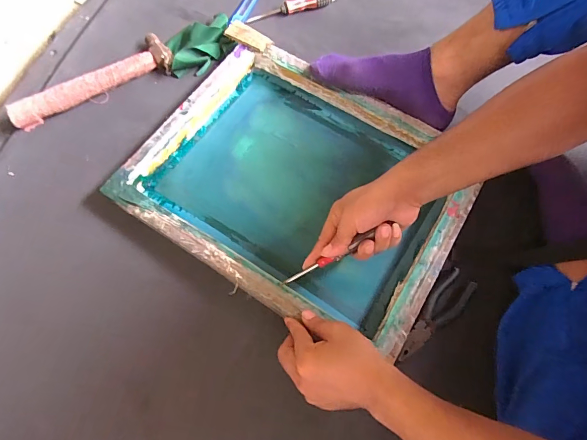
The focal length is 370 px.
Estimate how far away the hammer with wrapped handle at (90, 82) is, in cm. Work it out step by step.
Endpoints: (11, 125), (168, 47)
Actual size ≈ 29.0 cm
Size in the image = √((168 − 11)² + (125 − 47)²) = 175 px
Depth = focal length × actual size ÷ size in the image = 370 × 29.0 ÷ 175 = 61.3 cm
